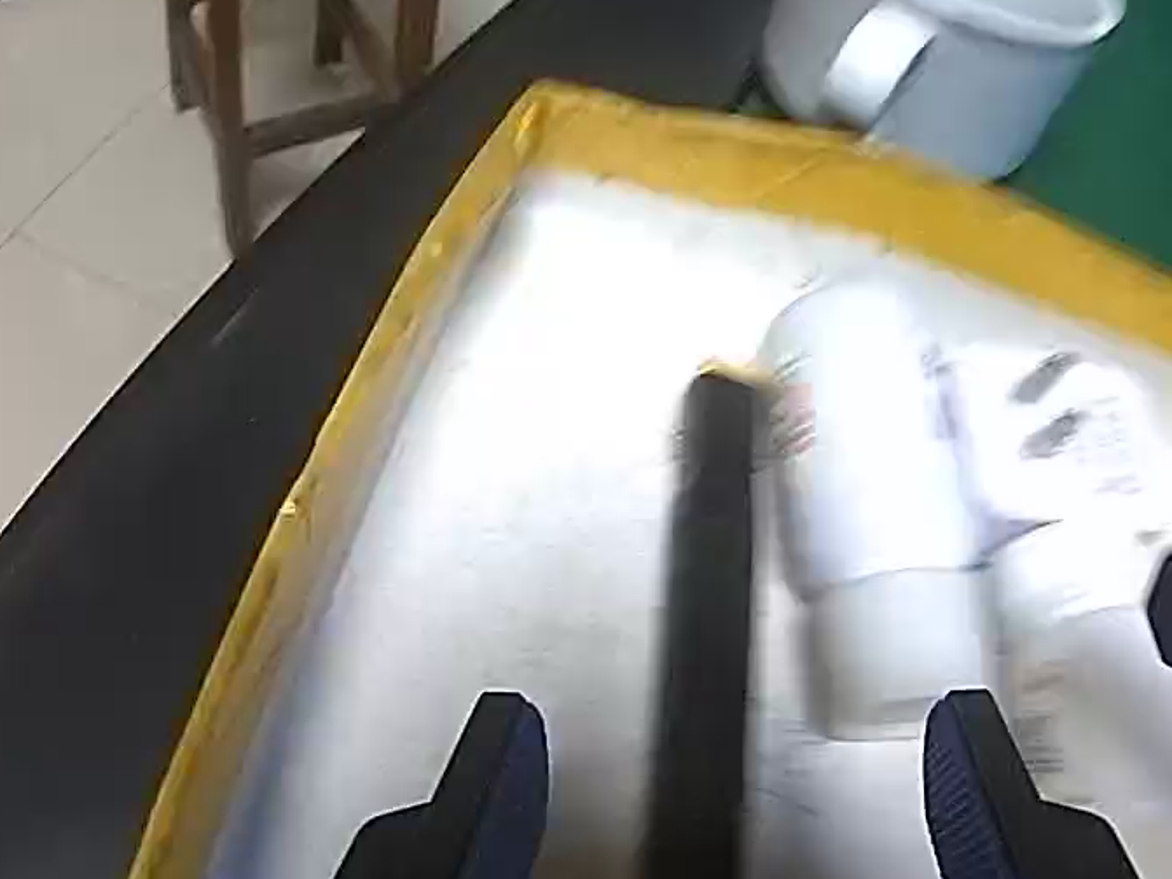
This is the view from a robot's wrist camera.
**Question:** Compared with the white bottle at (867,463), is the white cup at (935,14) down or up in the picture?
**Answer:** Up

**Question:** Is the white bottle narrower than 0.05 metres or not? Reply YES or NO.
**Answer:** YES

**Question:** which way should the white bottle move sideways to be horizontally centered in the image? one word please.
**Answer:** Left

